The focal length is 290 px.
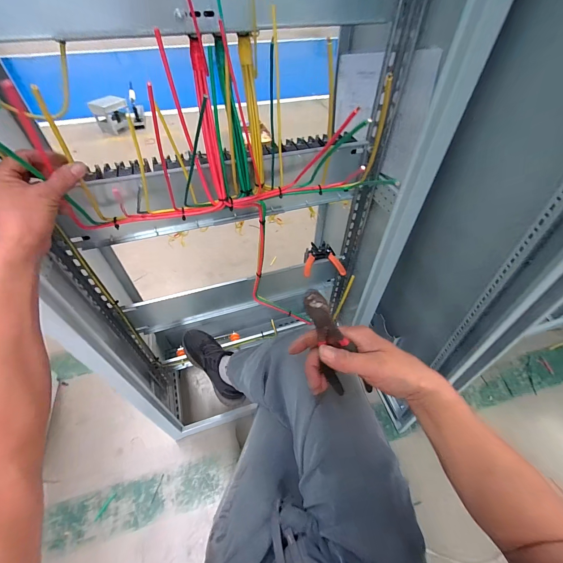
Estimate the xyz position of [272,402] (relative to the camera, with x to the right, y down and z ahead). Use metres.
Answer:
(-0.016, 0.217, 0.511)

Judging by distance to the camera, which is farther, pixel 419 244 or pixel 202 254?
pixel 202 254

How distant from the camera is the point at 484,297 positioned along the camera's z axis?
52.7cm

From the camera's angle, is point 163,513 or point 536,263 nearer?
point 536,263

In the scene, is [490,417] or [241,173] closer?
[241,173]

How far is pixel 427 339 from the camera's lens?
0.788 meters

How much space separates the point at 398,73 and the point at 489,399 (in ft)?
4.130

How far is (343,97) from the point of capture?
68.0 centimetres

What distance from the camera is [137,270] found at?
1481 mm

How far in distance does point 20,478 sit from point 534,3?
810mm

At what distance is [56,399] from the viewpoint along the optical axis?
1.136 meters

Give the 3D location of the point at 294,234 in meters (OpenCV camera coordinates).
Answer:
(0.082, -0.294, 1.781)

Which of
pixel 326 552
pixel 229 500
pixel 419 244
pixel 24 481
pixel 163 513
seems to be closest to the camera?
pixel 24 481

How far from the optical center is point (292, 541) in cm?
41.2

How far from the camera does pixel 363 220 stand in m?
0.740

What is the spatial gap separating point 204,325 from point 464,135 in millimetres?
1072

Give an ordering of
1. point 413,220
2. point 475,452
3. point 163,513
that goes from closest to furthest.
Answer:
point 475,452 → point 413,220 → point 163,513

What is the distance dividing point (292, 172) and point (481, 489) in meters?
0.622

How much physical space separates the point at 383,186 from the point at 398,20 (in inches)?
10.77

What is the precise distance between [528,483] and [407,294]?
0.533 metres

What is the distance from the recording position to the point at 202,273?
1629mm

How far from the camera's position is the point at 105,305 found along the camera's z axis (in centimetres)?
69.5

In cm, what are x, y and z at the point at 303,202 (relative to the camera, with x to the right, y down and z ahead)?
(5.1, -18.3, 65.8)
